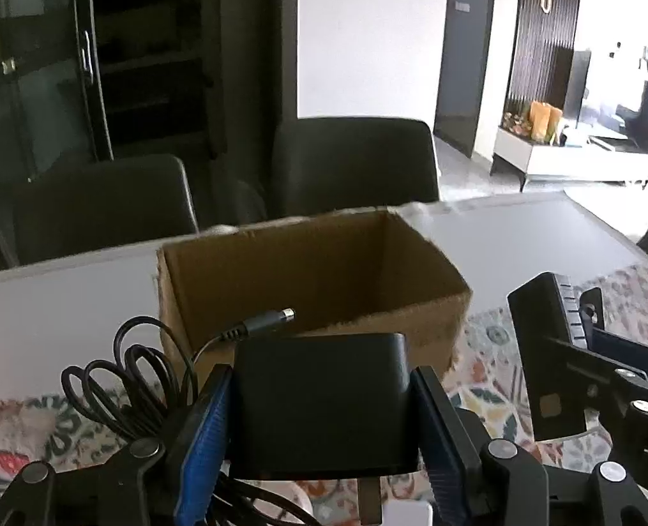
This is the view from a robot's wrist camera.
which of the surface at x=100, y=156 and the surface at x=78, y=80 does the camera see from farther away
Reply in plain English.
The surface at x=100, y=156 is the farther one.
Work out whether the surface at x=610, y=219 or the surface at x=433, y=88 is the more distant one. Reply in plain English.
Farther: the surface at x=610, y=219
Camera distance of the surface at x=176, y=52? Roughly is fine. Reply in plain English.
Around 247 centimeters.
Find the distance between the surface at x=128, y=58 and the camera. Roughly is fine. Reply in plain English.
The surface at x=128, y=58 sits about 238 centimeters away.
